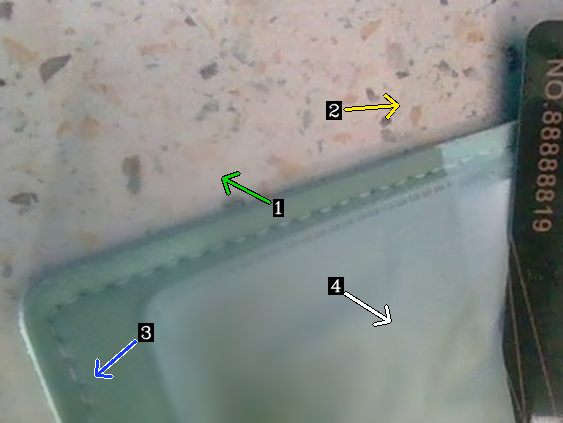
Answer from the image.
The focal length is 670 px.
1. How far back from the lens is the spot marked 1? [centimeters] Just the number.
8.3
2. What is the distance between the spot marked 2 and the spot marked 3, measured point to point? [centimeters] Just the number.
5.3
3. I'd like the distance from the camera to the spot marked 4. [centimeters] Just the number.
9.5
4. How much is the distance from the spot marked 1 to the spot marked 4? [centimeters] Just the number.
3.2
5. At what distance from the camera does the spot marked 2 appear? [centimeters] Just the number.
9.2
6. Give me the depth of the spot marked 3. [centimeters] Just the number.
7.9
